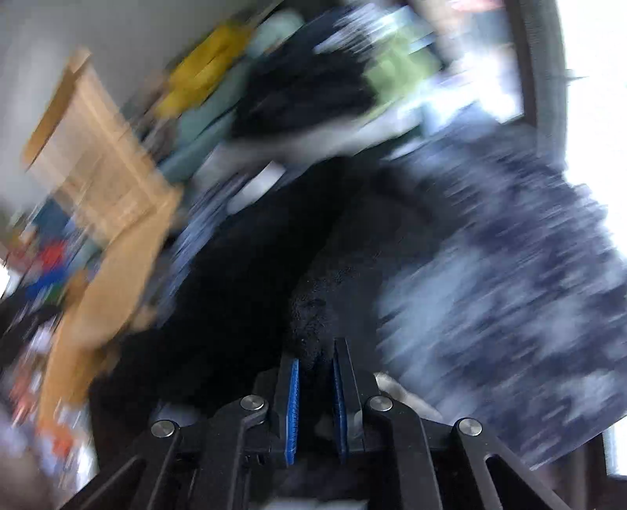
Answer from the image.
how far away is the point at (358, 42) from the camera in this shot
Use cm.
33.5 centimeters
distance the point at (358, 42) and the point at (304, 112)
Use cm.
14.4 centimeters
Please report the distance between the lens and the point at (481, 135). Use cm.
30.9 centimeters
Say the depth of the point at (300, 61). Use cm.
35.9 centimeters
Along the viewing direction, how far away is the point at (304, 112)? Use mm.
381 millimeters
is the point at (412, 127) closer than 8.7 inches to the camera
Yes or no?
no
